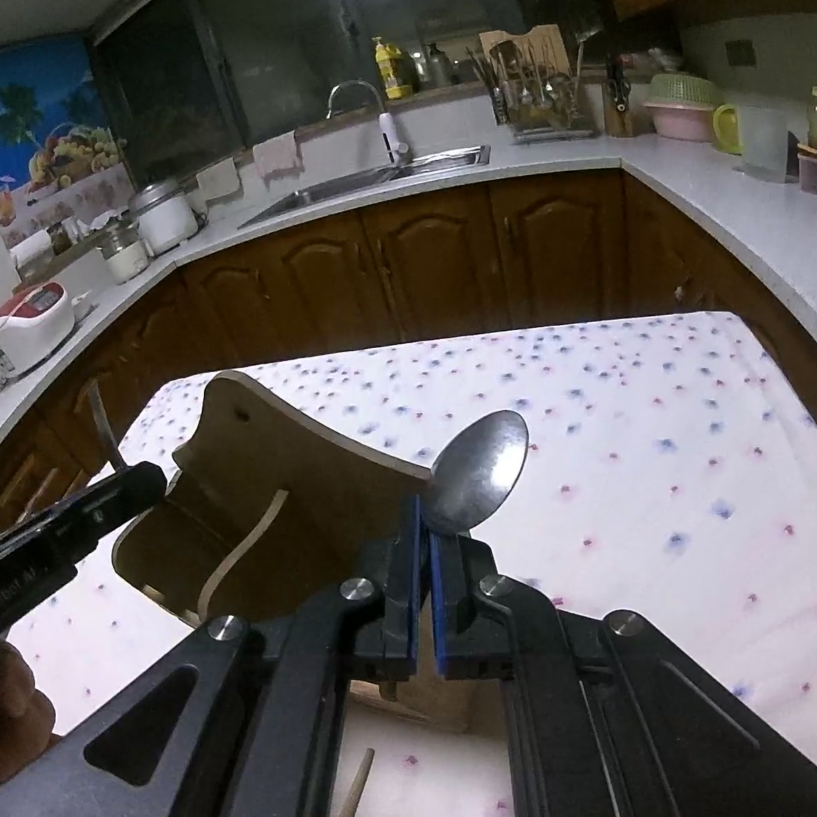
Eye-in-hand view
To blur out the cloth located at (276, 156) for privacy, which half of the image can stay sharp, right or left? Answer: right
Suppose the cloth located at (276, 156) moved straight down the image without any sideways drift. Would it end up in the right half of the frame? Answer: no
